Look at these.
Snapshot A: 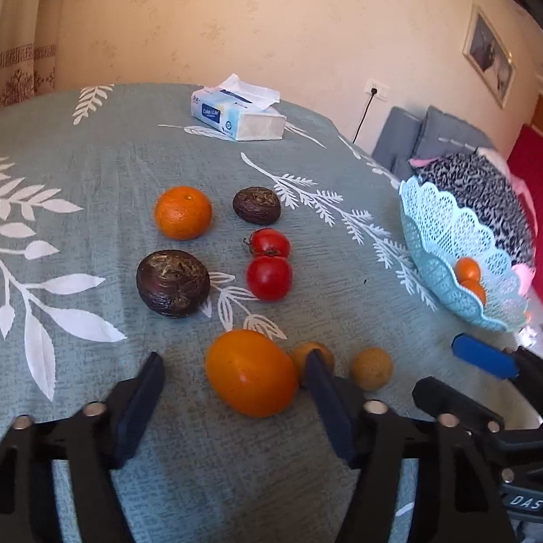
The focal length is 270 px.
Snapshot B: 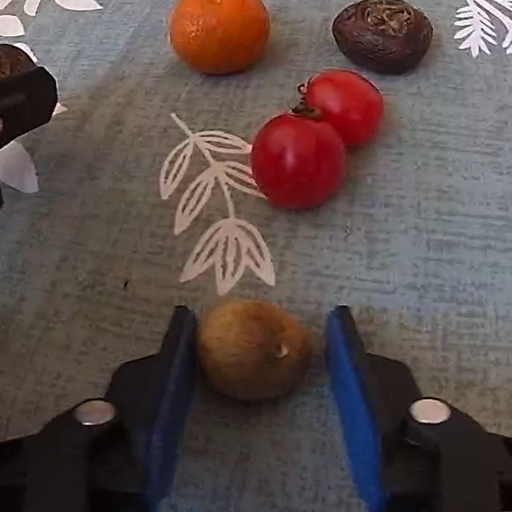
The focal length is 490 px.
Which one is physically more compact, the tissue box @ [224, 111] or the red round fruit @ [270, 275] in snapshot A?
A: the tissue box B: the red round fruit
B: the red round fruit
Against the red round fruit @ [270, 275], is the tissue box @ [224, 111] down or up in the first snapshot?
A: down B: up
B: up
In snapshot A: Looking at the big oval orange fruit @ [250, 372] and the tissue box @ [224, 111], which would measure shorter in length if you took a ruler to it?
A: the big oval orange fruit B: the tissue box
A: the big oval orange fruit
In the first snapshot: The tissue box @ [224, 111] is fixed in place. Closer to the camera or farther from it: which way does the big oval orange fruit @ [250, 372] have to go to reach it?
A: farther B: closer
A: farther
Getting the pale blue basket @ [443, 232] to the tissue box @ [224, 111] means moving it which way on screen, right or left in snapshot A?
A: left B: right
A: left
